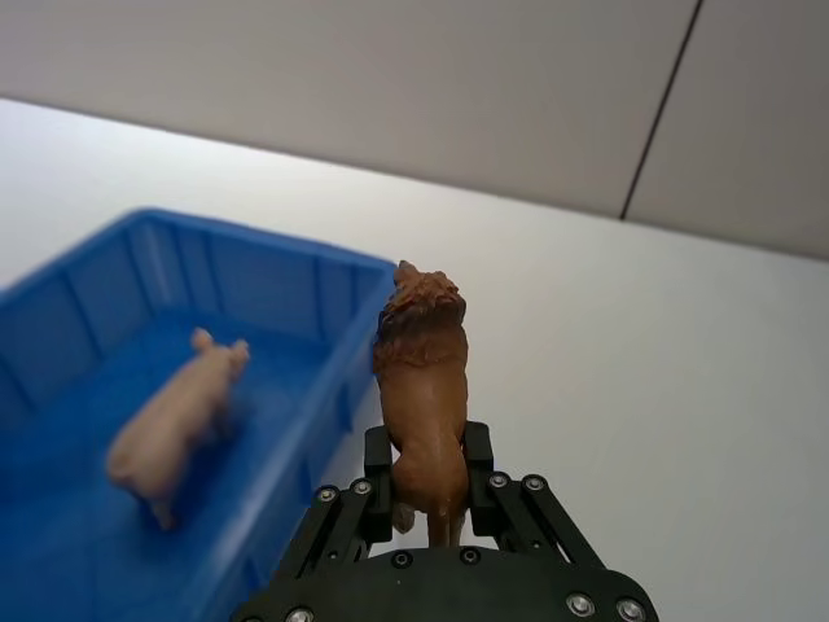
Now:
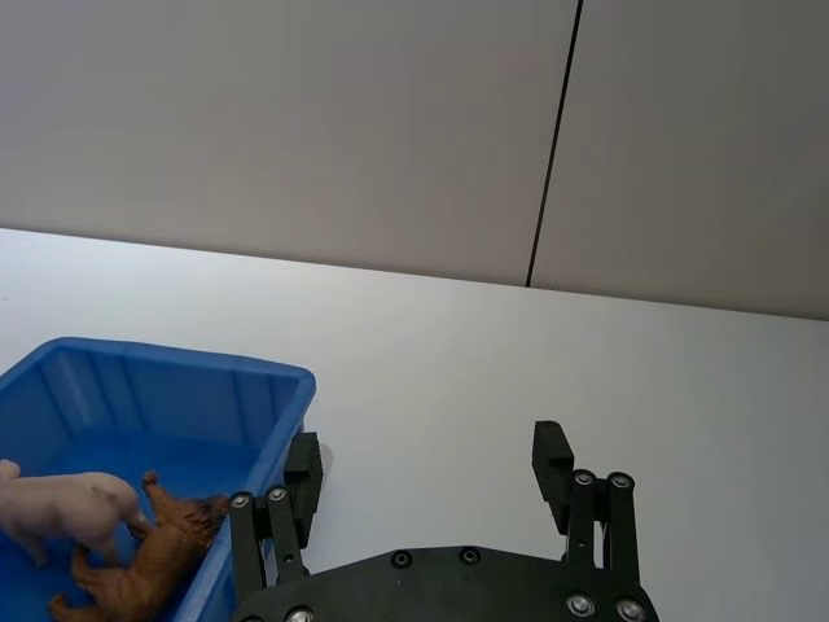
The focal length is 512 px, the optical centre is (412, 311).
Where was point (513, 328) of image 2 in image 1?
[606, 258]
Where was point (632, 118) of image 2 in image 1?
[787, 22]
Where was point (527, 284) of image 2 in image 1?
[623, 216]
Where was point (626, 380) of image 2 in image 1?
[730, 324]
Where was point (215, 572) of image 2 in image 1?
[293, 441]
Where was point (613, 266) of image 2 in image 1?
[726, 203]
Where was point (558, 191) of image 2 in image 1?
[677, 110]
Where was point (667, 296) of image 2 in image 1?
[785, 243]
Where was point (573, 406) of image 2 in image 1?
[668, 343]
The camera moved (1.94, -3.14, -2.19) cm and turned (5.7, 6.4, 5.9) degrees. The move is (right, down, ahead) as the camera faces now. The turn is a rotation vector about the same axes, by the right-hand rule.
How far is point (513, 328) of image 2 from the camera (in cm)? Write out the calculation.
Match in image 1: (606, 258)
Lens distortion: small
With the camera's turn undone = (606, 258) rotated by (-5.7, -6.4, -5.9) degrees = (538, 294)
Parallax in y = 294 - 328 = -34 px
Pixels from centre = 294 - 311 = -17 px
Depth = (focal length * move down - pixels from centre * move ahead) / parallax = (512 * (-3.14) - (-17) * (-2.19)) / (-34) = (-1607.68 - 37.23) / (-34) = -1644.91 / (-34) = 48.4 cm
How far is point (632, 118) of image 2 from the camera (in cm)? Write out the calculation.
Match in image 1: (787, 22)
Lens distortion: small
With the camera's turn undone = (787, 22) rotated by (-5.7, -6.4, -5.9) degrees = (665, 72)
Parallax in y = 72 - 118 = -46 px
Pixels from centre = 72 - 311 = -239 px
Depth = (focal length * move down - pixels from centre * move ahead) / parallax = (512 * (-3.14) - (-239) * (-2.19)) / (-46) = (-1607.68 - 523.41) / (-46) = -2131.09 / (-46) = 46.3 cm
